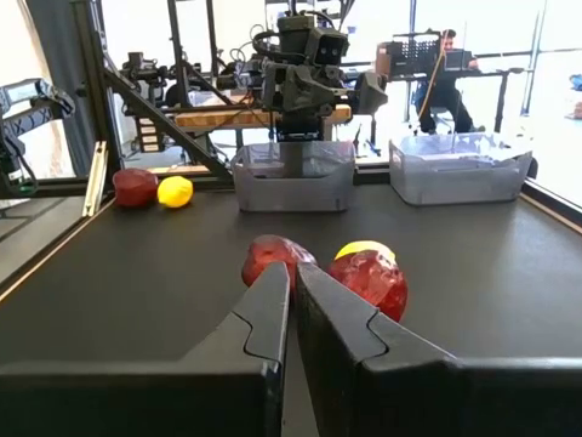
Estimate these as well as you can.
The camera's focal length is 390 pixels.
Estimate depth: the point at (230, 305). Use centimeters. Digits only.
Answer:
40.9
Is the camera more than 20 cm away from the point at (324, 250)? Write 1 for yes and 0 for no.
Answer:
1
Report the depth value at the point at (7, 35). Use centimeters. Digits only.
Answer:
234.4
